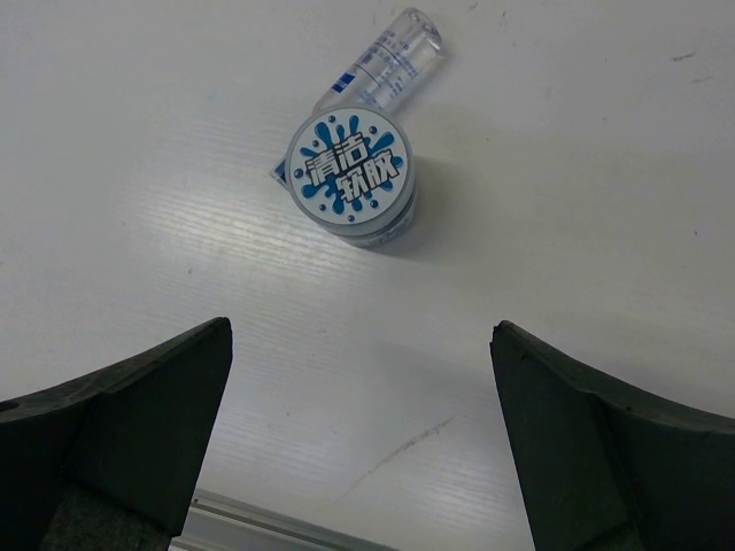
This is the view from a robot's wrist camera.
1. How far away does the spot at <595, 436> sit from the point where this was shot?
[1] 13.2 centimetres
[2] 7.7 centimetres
2
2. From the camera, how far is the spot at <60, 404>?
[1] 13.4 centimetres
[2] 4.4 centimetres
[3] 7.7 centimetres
3
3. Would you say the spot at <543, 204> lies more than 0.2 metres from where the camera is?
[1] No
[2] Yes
2
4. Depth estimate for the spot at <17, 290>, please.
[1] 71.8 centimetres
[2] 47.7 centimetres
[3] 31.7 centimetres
3
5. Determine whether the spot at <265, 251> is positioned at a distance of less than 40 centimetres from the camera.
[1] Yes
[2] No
1
